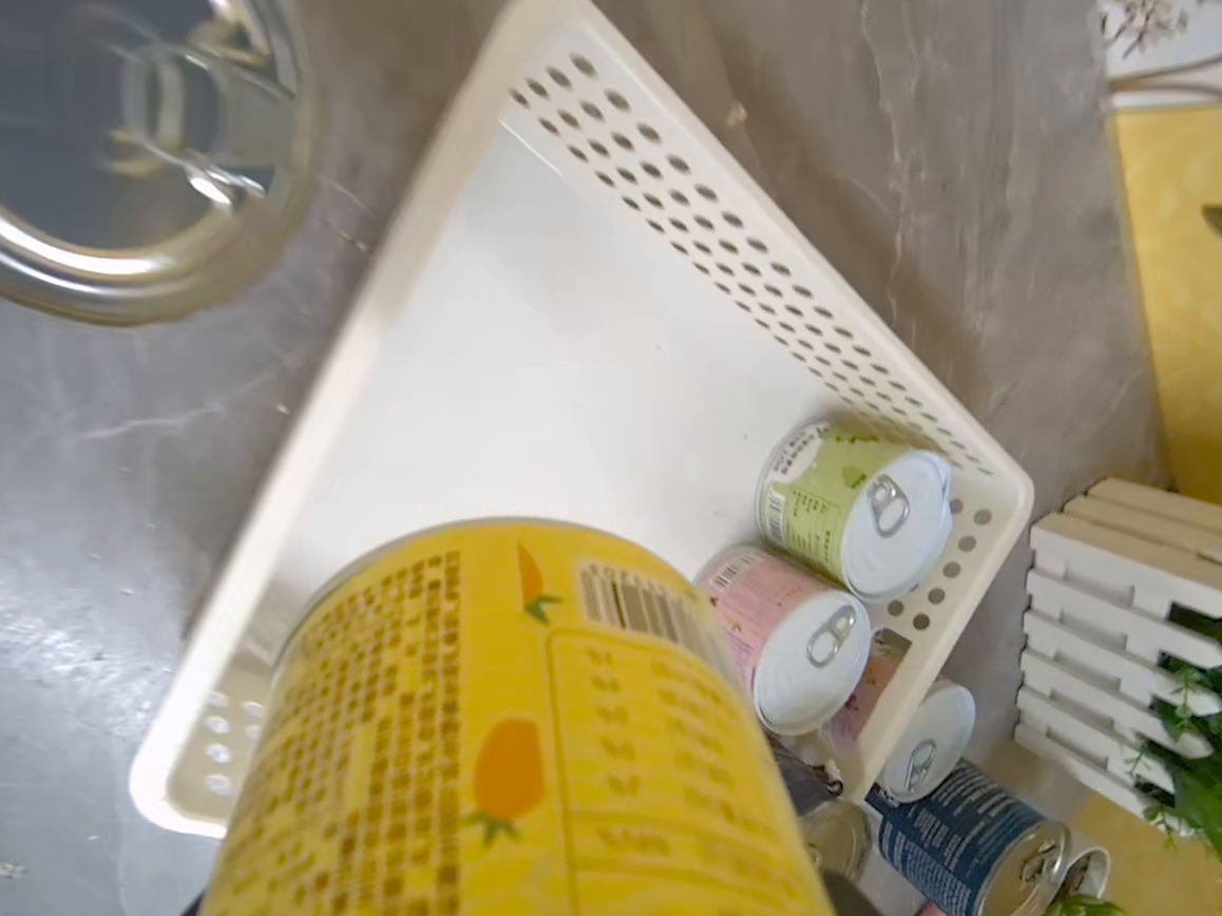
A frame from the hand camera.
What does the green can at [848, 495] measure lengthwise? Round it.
Approx. 10 centimeters.
